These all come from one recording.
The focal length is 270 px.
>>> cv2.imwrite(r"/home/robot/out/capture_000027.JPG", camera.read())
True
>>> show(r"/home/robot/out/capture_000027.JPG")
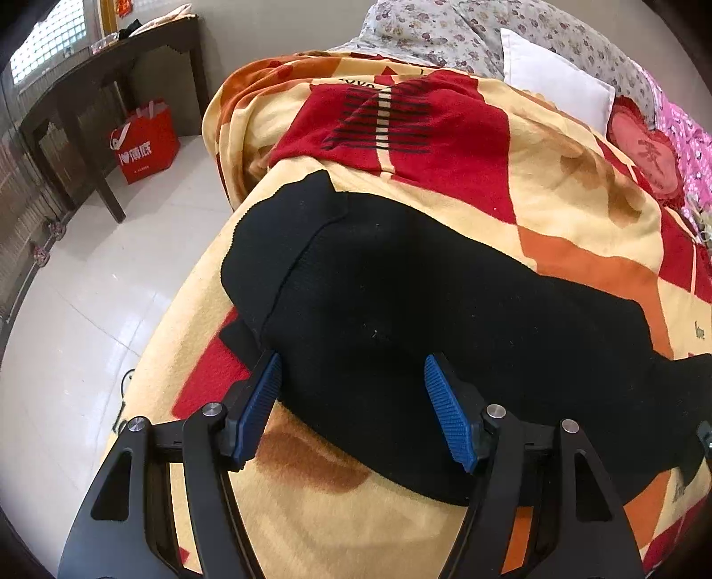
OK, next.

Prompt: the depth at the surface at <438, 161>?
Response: Roughly 227 millimeters from the viewpoint.

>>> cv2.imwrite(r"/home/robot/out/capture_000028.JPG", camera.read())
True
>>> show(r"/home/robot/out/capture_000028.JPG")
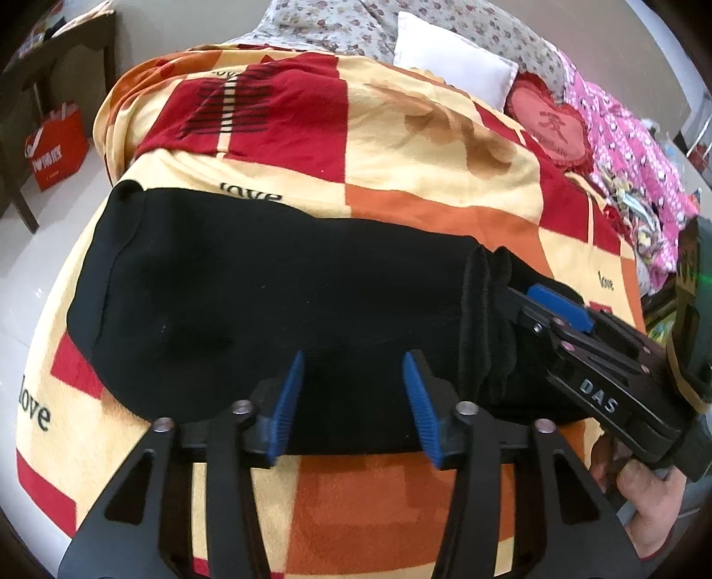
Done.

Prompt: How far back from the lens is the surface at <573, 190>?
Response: It's about 281 millimeters away.

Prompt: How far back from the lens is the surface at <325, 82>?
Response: Roughly 225 millimeters from the viewpoint.

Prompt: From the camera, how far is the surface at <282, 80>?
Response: Around 218 millimeters.

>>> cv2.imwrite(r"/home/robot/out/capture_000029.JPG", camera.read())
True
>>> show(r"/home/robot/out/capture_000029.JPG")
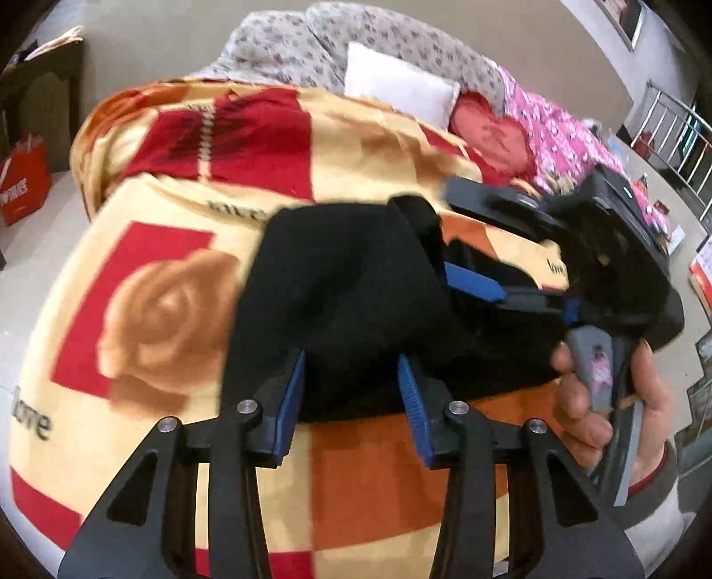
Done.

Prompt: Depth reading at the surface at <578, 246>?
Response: It's 93 millimeters away.

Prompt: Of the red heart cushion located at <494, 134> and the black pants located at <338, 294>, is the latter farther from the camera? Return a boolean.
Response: False

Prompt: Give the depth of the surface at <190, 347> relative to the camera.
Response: 145 millimeters or so.

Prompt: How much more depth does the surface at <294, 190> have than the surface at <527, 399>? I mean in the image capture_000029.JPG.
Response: Depth difference is 69 millimeters.

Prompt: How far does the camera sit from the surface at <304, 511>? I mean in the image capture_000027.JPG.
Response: It's roughly 99 millimeters from the lens.

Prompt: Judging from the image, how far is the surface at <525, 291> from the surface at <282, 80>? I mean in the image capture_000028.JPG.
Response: Somewhere around 304 millimeters.

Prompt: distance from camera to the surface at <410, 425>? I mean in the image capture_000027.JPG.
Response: It's 115 millimeters away.

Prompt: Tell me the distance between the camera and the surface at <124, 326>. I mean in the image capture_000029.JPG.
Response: Approximately 133 millimeters.

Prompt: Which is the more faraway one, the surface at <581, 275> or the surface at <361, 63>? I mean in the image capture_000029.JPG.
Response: The surface at <361, 63>, it's more distant.

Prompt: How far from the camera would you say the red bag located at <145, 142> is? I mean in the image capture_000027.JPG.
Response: It's 905 millimeters away.

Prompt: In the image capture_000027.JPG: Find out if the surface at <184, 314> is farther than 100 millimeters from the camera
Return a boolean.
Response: True

